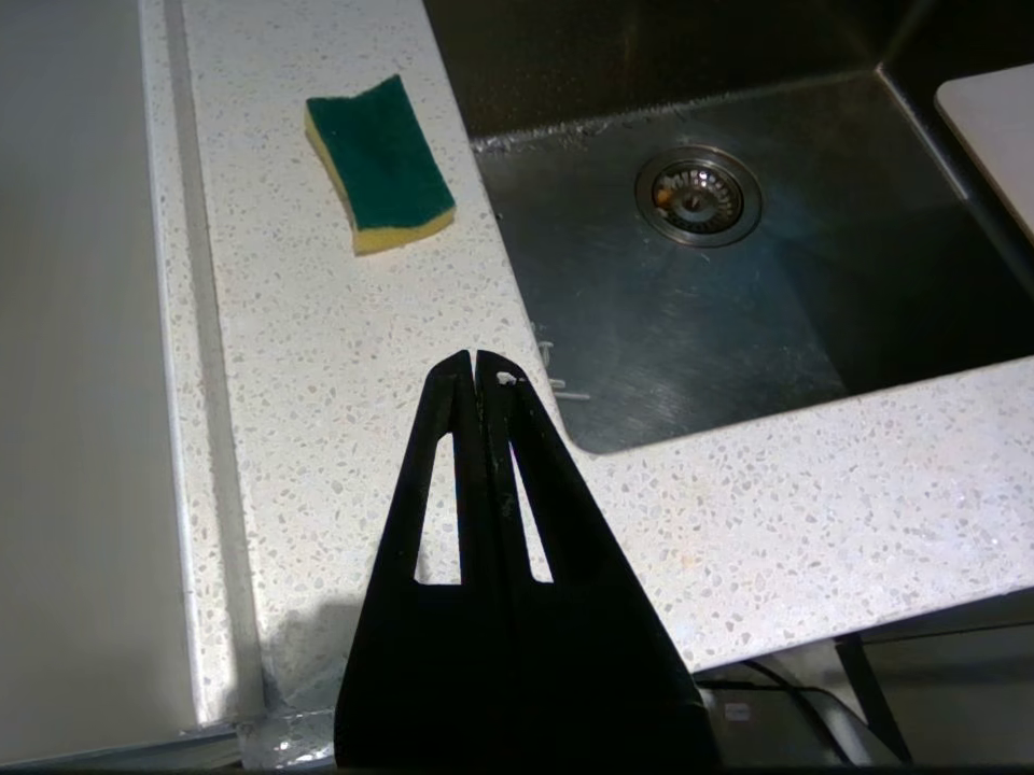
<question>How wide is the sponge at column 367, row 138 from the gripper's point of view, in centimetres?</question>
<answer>Around 5.5 cm across.</answer>
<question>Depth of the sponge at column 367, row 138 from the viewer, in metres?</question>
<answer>0.372 m, roughly.</answer>
